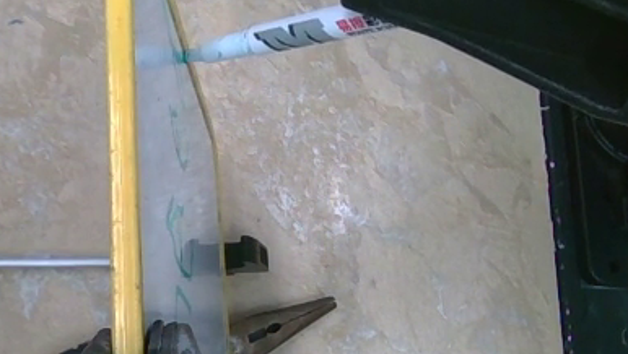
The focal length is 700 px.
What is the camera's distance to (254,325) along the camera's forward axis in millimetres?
340

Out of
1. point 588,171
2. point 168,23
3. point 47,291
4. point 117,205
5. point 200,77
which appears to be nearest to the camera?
point 117,205

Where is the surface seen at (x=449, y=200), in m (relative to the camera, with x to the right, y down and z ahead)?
(0.073, 0.014, 0.406)

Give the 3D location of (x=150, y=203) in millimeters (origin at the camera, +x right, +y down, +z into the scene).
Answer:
(-35, 6, 144)

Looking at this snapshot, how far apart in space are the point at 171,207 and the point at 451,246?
255 millimetres

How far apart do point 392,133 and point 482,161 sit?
0.054 meters

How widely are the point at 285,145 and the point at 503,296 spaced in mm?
144

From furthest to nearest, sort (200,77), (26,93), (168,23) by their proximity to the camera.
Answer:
1. (200,77)
2. (26,93)
3. (168,23)

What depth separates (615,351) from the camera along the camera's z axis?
406 mm

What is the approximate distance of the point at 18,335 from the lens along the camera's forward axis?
12.32 inches

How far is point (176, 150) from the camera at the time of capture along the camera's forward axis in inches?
7.28

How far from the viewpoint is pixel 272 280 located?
361 mm

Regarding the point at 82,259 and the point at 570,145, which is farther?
the point at 570,145

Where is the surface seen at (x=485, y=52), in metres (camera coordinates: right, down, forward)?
(0.042, -0.031, 0.189)

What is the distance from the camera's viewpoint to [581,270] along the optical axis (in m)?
0.413

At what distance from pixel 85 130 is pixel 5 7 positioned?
83 mm

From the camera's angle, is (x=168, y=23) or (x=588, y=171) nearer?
(x=168, y=23)

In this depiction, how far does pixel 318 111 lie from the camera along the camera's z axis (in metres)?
0.398

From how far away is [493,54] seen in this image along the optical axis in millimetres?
188

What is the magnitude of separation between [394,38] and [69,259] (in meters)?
0.227

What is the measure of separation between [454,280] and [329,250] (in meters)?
0.071

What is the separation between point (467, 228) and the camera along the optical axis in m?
0.405

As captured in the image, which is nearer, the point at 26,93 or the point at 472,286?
the point at 26,93
